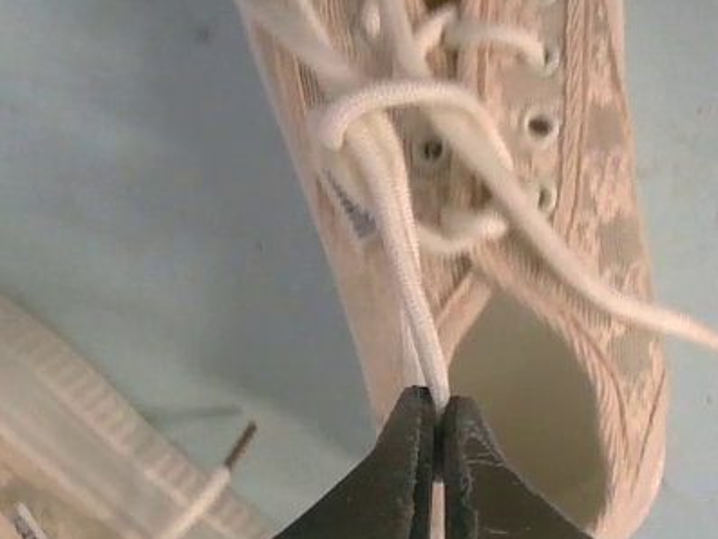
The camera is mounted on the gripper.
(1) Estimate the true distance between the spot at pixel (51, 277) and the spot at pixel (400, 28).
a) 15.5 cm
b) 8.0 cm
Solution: a)
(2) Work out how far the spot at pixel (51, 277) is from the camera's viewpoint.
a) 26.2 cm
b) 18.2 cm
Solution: a)
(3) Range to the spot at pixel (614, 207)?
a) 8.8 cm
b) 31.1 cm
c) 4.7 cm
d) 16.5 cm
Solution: d)
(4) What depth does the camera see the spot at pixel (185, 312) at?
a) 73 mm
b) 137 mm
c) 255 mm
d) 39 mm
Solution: c)
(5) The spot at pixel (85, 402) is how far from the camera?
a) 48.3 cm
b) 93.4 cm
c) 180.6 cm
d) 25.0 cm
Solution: d)
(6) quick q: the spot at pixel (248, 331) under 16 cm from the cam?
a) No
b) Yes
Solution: a)
